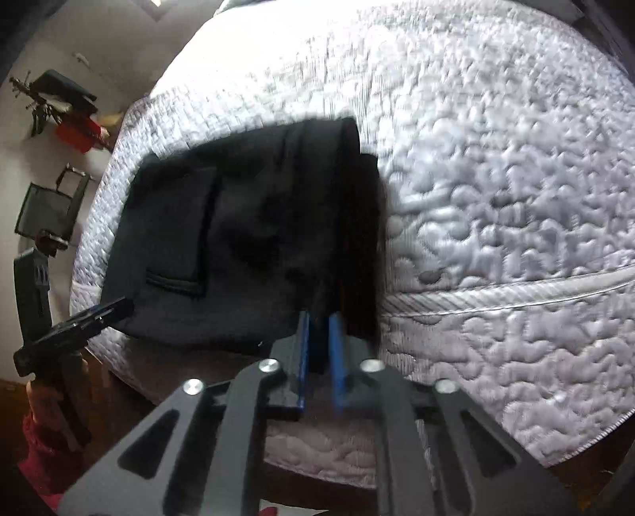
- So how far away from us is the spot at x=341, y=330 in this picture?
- 0.103 m
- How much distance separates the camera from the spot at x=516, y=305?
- 0.122 m
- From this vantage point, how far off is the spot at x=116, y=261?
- 0.206 m
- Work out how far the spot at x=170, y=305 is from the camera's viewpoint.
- 0.164 m
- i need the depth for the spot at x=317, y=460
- 0.141 m
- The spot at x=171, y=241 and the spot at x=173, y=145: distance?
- 0.265 m
